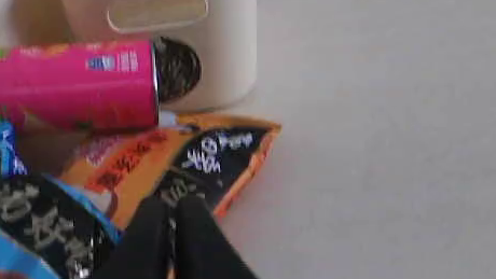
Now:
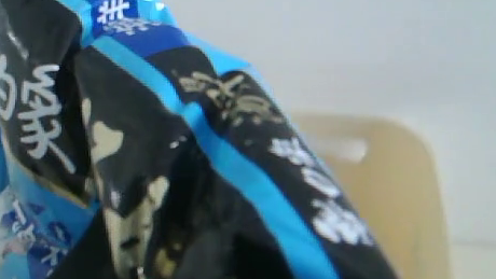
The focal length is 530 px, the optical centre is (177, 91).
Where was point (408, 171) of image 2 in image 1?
out of view
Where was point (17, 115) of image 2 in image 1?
moved
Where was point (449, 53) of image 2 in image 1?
out of view
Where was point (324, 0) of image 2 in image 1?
out of view
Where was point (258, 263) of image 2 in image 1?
on the gripper
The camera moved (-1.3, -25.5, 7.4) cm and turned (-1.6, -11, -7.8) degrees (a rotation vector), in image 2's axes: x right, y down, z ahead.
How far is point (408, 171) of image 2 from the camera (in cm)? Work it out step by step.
In image 1: out of view, so can't triangulate
Depth by eye ≈ 46.8 cm
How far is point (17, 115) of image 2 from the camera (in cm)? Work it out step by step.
In image 1: it moved, so can't triangulate
Depth by eye ≈ 11.7 cm
